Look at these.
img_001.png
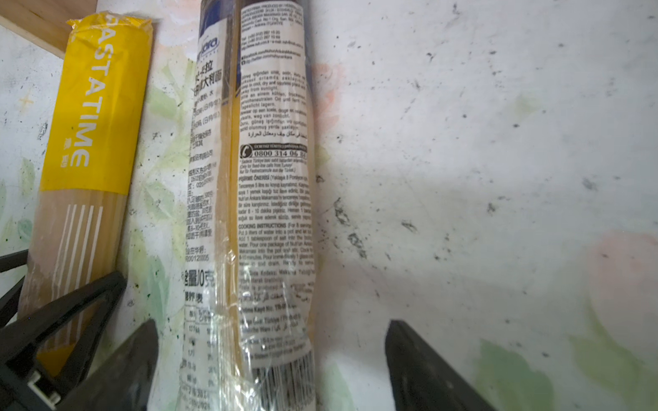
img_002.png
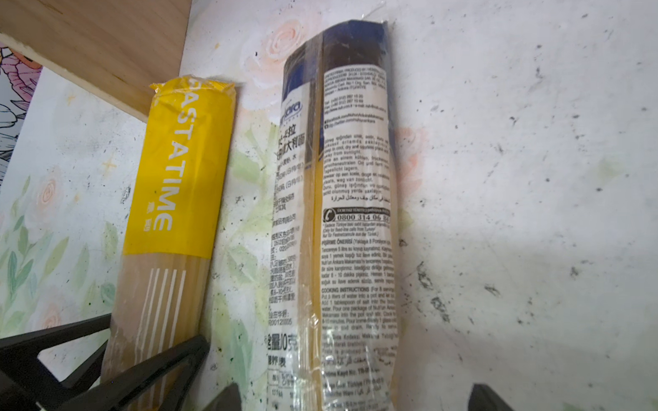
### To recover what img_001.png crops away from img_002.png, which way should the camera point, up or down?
Up

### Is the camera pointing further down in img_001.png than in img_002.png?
Yes

